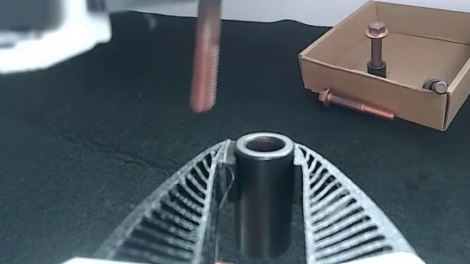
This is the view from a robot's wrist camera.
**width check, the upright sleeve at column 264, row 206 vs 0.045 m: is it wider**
No.

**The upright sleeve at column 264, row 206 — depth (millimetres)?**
About 126 mm from the camera.

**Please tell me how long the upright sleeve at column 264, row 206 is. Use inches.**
Around 1.7 in long.

